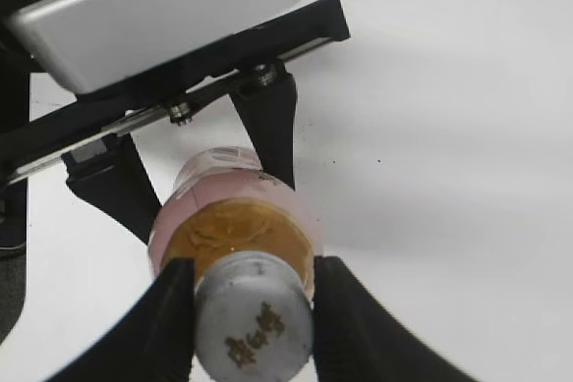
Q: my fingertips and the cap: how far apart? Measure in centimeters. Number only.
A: 1.8
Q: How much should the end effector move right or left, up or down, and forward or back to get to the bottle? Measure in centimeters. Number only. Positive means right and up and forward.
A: (-0.7, +1.0, +2.3)
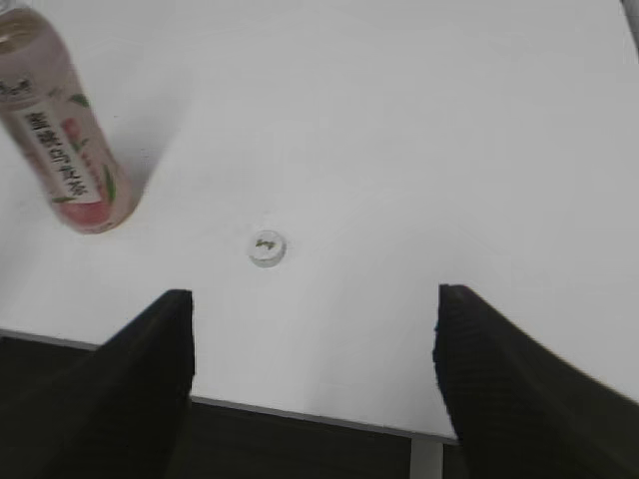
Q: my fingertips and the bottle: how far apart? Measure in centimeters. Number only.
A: 30.7
